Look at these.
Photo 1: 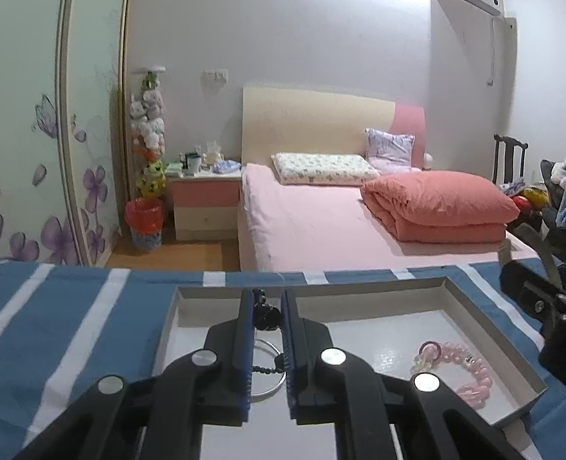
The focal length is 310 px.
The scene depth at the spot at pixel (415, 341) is 28.2 centimetres.
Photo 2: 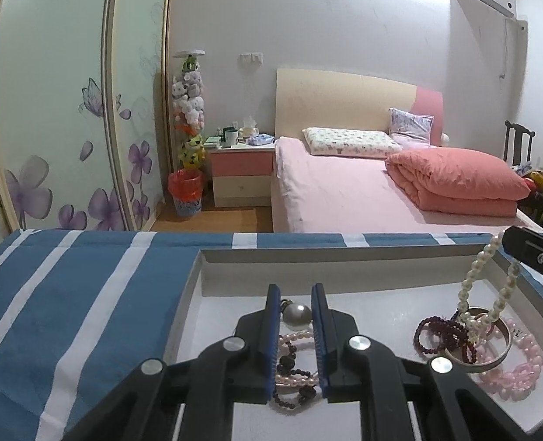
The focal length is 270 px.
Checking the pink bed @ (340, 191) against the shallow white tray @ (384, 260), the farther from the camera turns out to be the pink bed.
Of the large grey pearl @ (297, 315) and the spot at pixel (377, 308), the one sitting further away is the spot at pixel (377, 308).
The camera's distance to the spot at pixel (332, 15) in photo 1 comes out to 182.0 centimetres.
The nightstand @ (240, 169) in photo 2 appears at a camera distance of 182.9 centimetres.
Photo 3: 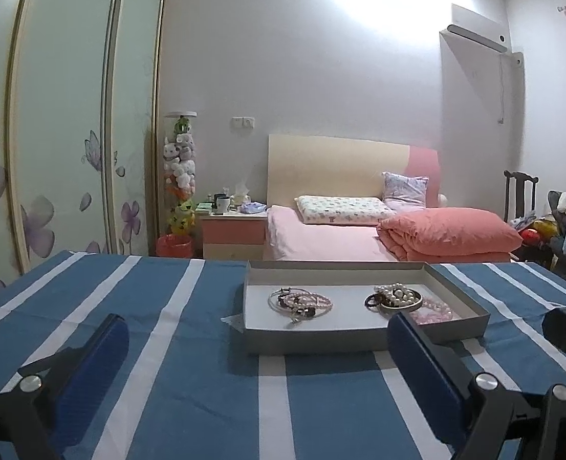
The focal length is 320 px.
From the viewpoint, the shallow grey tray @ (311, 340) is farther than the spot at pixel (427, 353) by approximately 23.2 centimetres.
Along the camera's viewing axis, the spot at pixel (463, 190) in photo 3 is 259.0 centimetres out.
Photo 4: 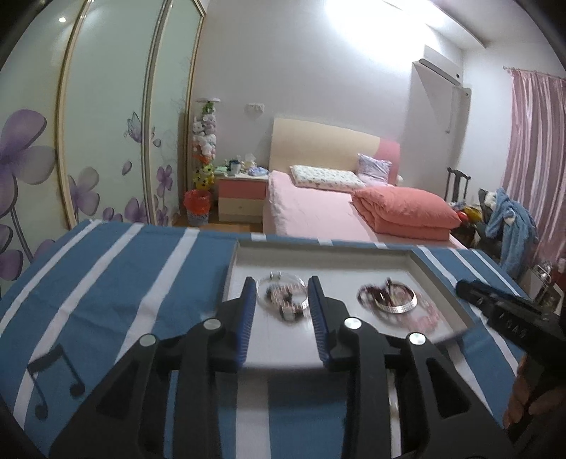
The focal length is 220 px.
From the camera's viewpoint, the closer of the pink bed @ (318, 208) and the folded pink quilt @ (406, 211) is the folded pink quilt.
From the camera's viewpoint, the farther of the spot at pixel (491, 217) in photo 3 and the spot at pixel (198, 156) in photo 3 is the spot at pixel (198, 156) in photo 3.
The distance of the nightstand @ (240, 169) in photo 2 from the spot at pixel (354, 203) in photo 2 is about 96.7 centimetres.
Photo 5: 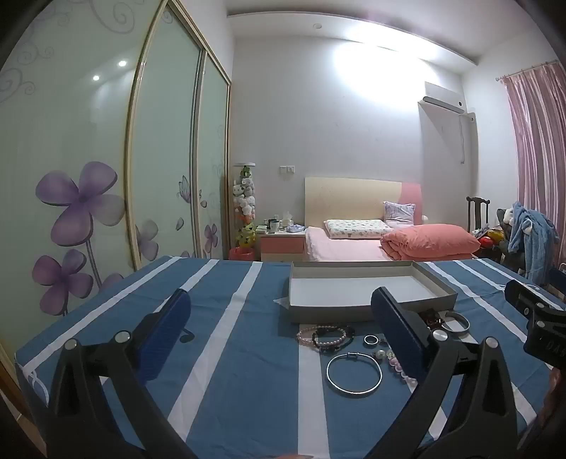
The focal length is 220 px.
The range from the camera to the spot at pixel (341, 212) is 232.5 centimetres.
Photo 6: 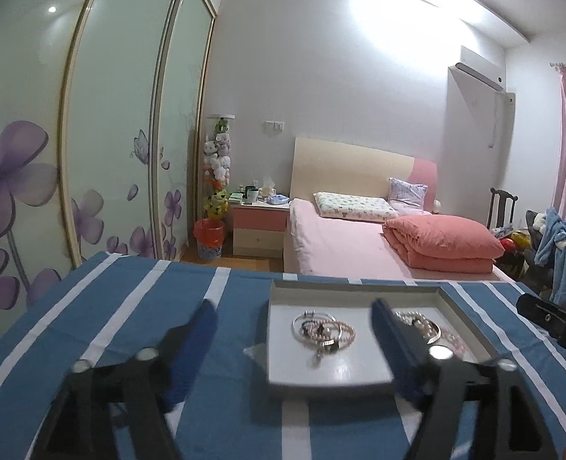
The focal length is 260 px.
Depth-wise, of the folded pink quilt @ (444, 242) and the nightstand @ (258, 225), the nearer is the folded pink quilt.
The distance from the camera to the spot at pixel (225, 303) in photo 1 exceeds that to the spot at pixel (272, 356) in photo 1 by 4.2 centimetres.
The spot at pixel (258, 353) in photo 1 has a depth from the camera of 26.2 centimetres.
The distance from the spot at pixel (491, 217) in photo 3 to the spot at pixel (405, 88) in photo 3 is 143.9 centimetres.
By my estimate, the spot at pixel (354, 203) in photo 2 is 109.4 centimetres from the camera.
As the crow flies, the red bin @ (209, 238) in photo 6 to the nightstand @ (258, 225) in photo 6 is 40.4 centimetres.
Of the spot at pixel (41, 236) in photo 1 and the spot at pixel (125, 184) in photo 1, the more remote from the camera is the spot at pixel (125, 184) in photo 1.
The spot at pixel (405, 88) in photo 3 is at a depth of 232.0 centimetres.
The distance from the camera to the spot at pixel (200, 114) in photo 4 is 174.1 centimetres.
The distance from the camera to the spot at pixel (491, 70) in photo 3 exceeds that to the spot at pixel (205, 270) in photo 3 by 179.7 centimetres.
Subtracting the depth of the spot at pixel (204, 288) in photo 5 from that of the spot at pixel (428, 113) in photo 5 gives 166.2 centimetres.
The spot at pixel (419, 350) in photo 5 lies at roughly 5.6 centimetres from the camera.
